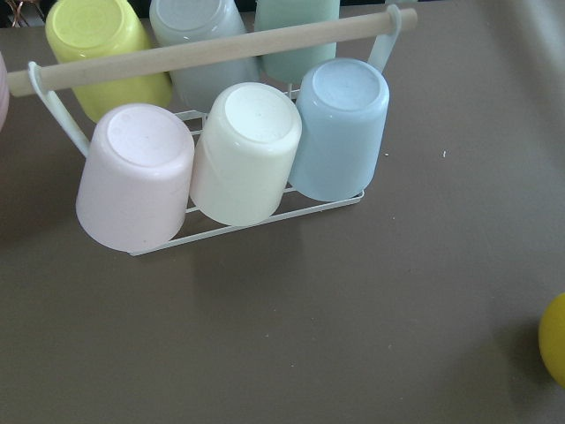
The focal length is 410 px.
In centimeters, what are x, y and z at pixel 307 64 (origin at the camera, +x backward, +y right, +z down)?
(-32.1, 1.9, -11.8)

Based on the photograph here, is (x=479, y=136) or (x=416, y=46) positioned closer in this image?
(x=479, y=136)

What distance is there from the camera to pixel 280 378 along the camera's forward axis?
1.146 feet

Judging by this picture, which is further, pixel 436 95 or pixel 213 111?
pixel 436 95

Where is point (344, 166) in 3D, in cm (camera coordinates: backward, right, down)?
(-28.0, 4.2, -3.3)

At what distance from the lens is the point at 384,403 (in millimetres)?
350

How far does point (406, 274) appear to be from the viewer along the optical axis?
1.270ft

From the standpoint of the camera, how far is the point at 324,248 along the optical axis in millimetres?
388

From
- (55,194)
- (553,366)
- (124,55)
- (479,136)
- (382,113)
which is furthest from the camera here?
(479,136)

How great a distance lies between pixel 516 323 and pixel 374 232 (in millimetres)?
155

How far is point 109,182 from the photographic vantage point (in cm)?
23.6

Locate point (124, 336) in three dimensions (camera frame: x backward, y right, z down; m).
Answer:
(-0.349, -0.134, 0.104)

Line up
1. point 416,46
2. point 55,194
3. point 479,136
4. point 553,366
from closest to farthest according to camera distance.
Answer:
1. point 553,366
2. point 55,194
3. point 479,136
4. point 416,46

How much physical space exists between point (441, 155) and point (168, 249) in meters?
0.292

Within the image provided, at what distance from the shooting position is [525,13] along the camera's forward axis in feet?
1.648

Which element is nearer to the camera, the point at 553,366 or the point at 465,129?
the point at 553,366

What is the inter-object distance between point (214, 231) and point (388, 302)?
0.173 meters

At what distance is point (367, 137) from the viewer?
26.4 cm

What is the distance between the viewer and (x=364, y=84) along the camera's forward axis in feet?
0.844

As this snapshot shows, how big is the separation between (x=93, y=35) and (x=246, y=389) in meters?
0.287

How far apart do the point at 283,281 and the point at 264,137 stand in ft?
0.562

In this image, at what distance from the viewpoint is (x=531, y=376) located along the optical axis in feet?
1.206

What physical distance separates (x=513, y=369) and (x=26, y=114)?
0.520 m
